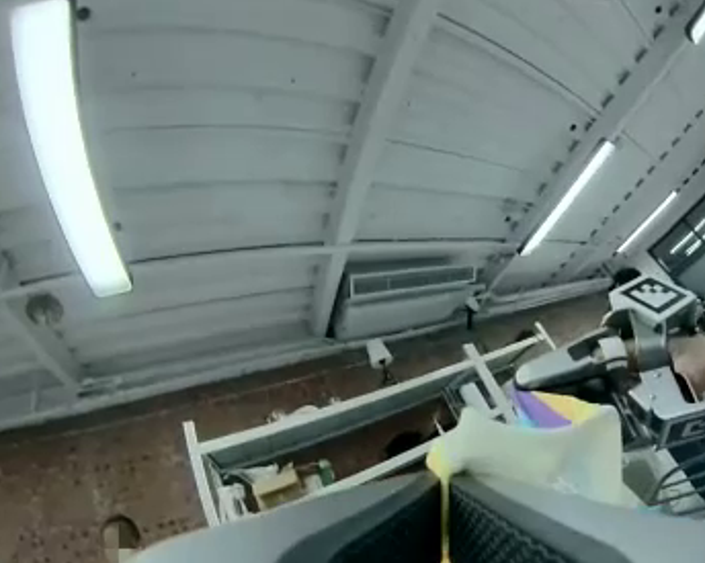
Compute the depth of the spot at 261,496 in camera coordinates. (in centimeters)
That's 131cm.
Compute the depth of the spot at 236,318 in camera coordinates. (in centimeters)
That's 248cm.
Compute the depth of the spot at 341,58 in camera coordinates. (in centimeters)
That's 133cm.
